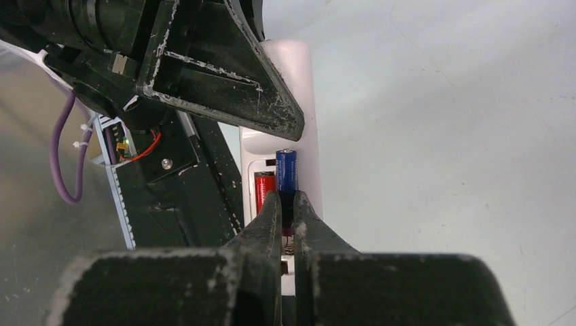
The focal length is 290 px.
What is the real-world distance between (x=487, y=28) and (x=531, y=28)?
0.058m

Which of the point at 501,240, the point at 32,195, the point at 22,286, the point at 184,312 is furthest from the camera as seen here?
the point at 32,195

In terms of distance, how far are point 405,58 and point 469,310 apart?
44.6cm

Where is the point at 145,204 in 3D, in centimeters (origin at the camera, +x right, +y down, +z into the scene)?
(-18.7, 5.1, 37.3)

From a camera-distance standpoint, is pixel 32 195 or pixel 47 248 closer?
pixel 47 248

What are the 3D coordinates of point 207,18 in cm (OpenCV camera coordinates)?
(-4.4, -7.6, 15.3)

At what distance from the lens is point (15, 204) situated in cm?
39.1

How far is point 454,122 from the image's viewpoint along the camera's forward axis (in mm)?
375

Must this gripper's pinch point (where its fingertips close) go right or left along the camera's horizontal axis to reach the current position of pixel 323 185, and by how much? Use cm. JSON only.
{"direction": "right", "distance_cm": 4.2}

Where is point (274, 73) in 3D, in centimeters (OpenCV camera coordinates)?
(-0.8, -4.6, 14.8)

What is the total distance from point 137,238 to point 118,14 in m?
0.278

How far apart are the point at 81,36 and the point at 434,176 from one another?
36.4 cm

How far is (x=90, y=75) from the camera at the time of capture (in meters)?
0.278

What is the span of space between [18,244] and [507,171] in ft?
2.016

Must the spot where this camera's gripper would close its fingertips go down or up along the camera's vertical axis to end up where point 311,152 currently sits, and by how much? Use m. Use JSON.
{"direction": "up", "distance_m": 0.024}

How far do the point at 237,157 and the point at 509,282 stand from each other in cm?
34.0

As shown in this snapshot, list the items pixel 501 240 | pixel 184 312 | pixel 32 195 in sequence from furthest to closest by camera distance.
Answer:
pixel 32 195 → pixel 501 240 → pixel 184 312

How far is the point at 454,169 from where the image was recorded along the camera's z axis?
35.3 centimetres

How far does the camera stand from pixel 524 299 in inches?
11.76

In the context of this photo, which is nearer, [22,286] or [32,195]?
[22,286]

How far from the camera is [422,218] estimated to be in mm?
336

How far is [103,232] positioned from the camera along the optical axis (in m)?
0.366

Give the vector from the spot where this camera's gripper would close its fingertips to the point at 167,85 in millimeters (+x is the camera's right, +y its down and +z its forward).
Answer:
(-63, -58, 2)

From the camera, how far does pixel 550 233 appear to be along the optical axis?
0.318 metres

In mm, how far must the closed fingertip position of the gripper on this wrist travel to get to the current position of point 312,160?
27

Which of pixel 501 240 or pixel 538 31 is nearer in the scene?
pixel 501 240

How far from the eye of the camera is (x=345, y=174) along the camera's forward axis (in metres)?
0.364
